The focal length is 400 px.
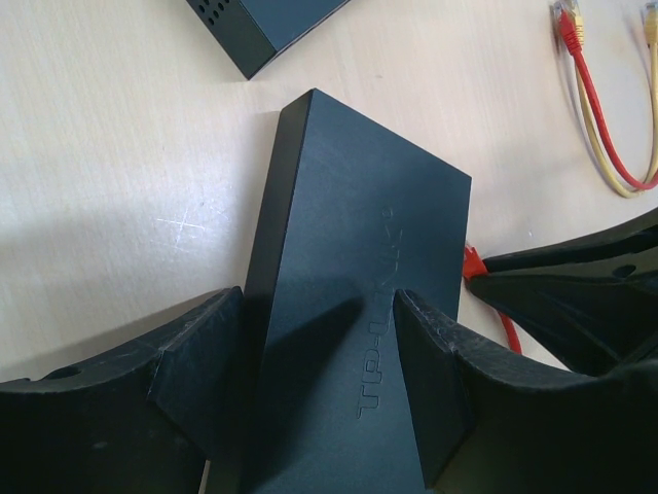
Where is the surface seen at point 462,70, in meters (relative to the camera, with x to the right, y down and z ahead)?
(0.080, -0.112, 0.246)

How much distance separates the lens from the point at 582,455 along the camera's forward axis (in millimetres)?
46

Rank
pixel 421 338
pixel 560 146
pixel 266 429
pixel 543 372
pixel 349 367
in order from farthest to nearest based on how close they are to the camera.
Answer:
pixel 560 146, pixel 349 367, pixel 266 429, pixel 421 338, pixel 543 372

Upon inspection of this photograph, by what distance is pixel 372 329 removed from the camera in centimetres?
16.2

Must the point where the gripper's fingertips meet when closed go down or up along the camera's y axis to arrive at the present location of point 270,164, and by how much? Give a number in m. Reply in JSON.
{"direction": "up", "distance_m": 0.052}

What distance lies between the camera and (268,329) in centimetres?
13.6

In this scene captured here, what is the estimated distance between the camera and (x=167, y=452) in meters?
0.09

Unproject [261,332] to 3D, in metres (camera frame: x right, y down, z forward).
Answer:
(-0.024, 0.027, 0.138)

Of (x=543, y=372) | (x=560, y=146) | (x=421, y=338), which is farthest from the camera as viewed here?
(x=560, y=146)

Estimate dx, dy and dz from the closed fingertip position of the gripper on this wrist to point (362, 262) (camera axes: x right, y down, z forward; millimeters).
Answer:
(18, -12, 11)

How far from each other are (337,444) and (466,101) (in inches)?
8.15

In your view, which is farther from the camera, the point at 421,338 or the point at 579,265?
the point at 579,265

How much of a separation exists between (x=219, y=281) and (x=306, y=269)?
0.110ft

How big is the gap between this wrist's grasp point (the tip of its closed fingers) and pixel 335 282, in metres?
0.009

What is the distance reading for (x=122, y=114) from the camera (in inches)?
5.23

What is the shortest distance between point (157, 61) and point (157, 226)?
0.192ft

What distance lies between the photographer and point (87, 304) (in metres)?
0.12

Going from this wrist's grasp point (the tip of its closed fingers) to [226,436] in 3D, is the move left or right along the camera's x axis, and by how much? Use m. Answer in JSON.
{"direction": "left", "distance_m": 0.030}

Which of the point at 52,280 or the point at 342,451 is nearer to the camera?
the point at 52,280

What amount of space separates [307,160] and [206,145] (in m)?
0.04

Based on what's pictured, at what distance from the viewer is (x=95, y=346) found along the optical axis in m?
0.12

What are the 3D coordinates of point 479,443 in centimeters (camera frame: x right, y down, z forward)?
(2.5, 3.3, 6.9)

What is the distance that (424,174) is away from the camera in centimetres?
18.4

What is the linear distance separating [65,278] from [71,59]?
0.225ft

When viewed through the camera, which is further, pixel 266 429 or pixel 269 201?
pixel 269 201

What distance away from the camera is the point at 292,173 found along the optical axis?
14.7cm

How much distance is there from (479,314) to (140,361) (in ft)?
0.68
